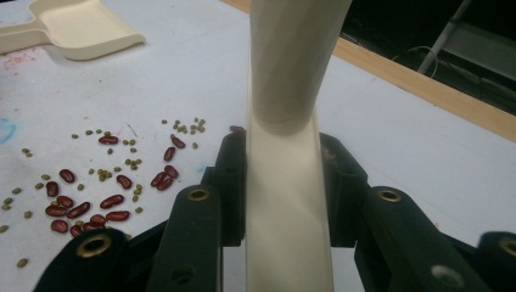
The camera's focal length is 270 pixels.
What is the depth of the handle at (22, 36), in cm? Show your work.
Real size ≈ 3.3 cm
Edge pixels: (20, 24), (25, 48)
Size in pixels = √((25 - 20)² + (48 - 24)²) = 25 px
Distance = focal length · real size / size in pixels = 270 · 3.3 / 25 = 35.6 cm
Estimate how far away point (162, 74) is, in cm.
32.8
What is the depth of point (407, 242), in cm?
5.6
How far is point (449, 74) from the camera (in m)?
1.43
